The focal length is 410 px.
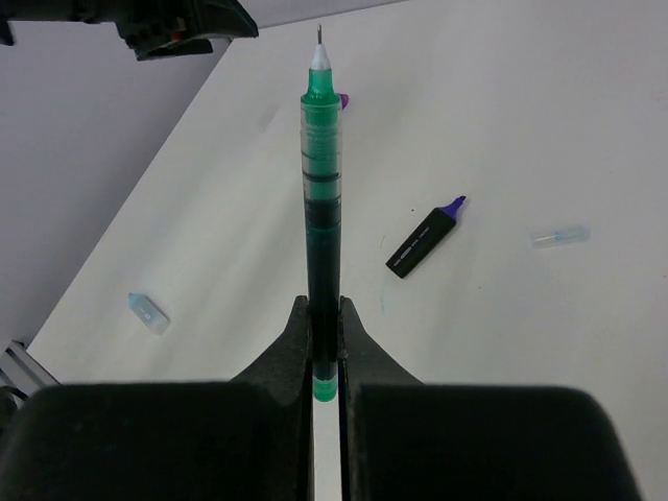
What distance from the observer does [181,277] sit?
545 millimetres

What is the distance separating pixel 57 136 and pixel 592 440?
82.4cm

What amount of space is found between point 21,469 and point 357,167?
18.72 inches

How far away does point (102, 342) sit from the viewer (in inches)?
21.91

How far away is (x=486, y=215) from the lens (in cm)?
37.8

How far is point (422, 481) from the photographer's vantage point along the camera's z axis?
0.03 metres

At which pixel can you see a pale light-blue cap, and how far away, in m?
(559, 236), 0.338 m

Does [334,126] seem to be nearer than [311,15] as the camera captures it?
Yes

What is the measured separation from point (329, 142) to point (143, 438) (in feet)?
0.24

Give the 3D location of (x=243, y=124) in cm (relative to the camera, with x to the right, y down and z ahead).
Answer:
(-14.2, -20.4, 65.5)

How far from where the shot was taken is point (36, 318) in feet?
2.28

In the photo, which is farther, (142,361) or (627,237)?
(142,361)

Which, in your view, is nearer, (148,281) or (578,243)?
(578,243)

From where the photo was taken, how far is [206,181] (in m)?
0.63

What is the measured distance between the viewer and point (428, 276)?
377 millimetres

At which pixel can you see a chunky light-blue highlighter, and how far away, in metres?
(148, 312), 0.530 metres

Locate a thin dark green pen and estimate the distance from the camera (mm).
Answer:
(320, 209), 101 mm

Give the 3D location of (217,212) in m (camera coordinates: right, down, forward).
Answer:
(-0.162, -0.055, 0.575)

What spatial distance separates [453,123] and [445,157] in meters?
0.05

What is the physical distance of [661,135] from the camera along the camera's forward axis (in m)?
0.34
